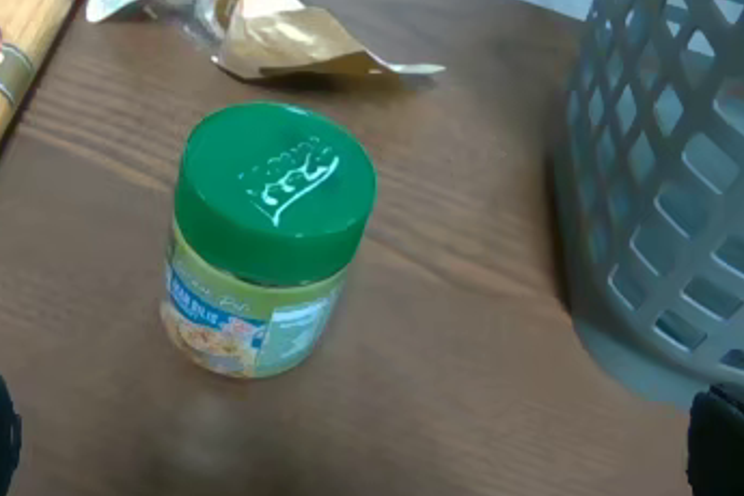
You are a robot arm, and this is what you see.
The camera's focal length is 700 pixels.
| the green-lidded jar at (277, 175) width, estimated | 5.8 centimeters |
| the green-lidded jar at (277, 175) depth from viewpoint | 22.7 centimeters |
